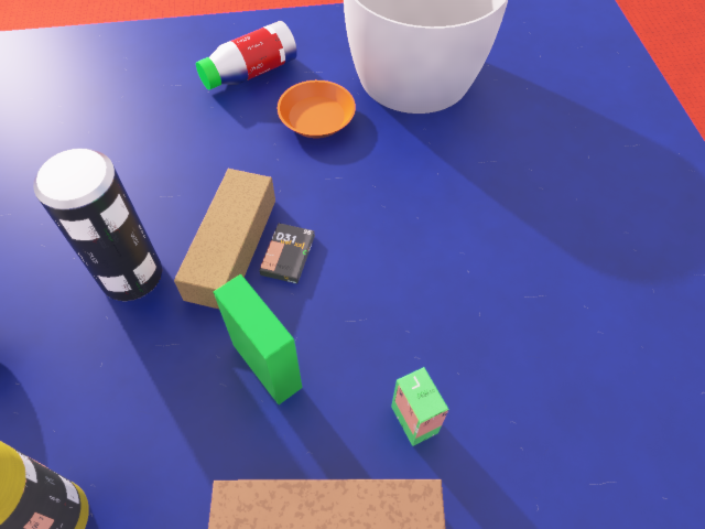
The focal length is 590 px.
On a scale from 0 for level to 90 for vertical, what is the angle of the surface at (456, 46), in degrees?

~87°.

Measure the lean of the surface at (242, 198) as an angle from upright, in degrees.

~90°.

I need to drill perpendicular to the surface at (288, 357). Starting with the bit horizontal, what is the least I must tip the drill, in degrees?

~0°.

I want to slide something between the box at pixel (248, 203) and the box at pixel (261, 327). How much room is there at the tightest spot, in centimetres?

~2.8 cm.

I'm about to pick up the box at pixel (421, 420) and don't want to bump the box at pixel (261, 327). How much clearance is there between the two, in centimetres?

~7.0 cm.

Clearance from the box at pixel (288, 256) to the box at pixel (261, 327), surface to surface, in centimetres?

~5.0 cm.

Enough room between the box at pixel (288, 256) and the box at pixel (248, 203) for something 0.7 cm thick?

Yes.

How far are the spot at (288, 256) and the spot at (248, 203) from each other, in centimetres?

~5.7 cm.

